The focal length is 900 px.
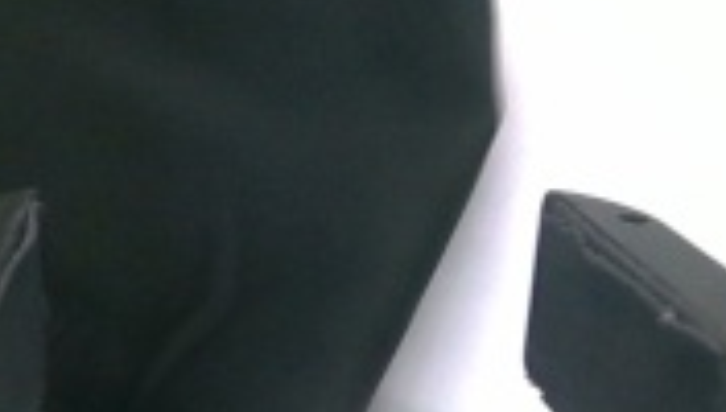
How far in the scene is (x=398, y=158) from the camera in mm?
167

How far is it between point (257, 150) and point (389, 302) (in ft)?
0.132

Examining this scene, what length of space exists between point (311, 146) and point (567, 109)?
48 mm

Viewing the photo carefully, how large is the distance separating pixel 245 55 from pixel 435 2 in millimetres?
40

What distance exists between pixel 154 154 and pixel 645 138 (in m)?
0.089

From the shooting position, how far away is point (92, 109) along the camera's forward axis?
0.549 feet

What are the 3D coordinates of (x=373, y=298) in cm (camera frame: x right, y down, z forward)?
(0.1, 1.5, 14.7)

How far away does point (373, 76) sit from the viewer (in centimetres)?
17.6

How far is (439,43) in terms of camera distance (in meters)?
0.180

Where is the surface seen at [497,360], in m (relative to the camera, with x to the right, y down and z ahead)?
(0.020, 0.024, 0.146)

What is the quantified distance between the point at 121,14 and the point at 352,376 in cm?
9.3

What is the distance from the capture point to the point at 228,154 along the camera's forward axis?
0.542 ft

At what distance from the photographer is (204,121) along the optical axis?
0.168 metres

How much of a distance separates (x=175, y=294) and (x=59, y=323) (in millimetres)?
21

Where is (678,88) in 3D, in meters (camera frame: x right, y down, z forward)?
(0.058, -0.022, 0.180)

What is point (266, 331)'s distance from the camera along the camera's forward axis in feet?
0.474

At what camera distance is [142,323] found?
5.74 inches

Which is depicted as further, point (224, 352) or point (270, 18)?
point (270, 18)

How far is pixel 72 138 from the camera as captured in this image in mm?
164
